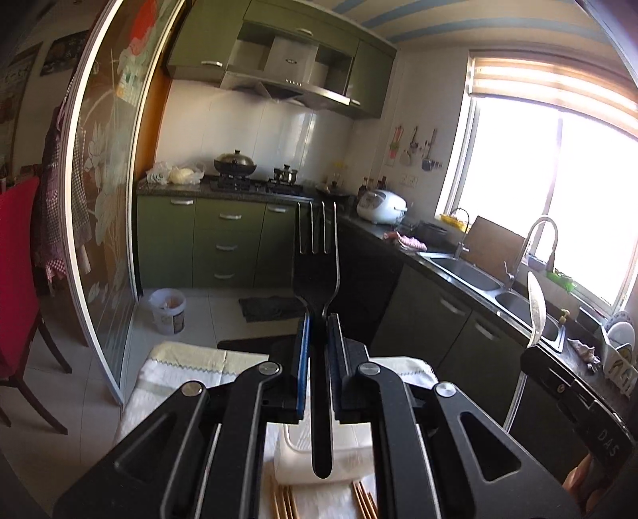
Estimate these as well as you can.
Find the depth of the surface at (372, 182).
about 195 centimeters
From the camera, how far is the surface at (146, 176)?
about 136 centimeters
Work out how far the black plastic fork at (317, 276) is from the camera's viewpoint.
about 13 centimeters
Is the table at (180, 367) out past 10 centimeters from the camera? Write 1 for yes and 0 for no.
1
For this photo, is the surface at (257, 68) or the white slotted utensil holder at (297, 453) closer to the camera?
the white slotted utensil holder at (297, 453)
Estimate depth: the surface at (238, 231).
about 159 centimeters
